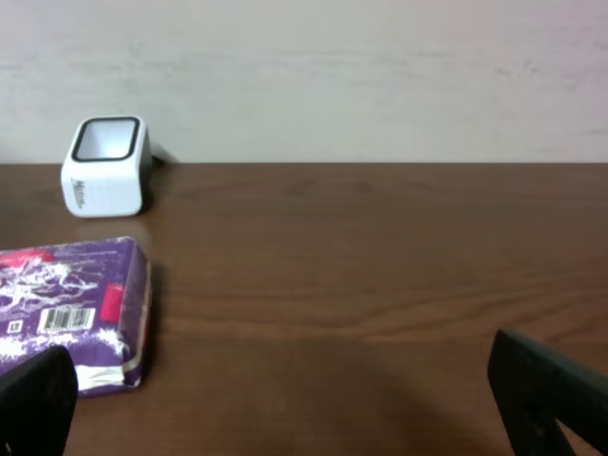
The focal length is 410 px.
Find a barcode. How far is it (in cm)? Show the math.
Location: (63, 318)
Edges: (41, 321), (93, 316)
Size in pixels = sqrt((93 - 41)^2 + (321 - 316)^2) = 52 px
Real size: about 3.3 cm
Depth = focal length * real size / size in pixels = 410 * 3.3 / 52 = 26.0 cm
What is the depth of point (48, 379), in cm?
8.5
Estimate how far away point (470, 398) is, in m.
0.268
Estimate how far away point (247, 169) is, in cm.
59.1
